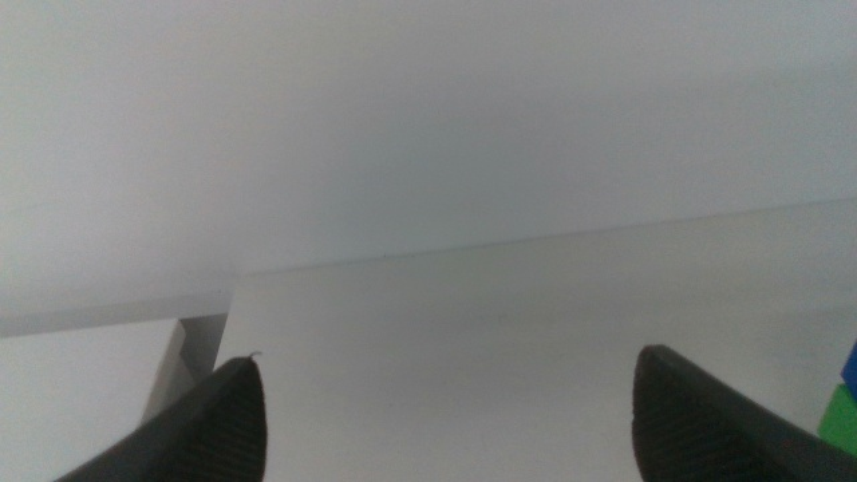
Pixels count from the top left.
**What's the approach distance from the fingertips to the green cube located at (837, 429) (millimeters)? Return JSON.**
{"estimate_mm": 217}

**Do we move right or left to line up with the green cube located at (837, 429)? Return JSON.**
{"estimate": "right"}

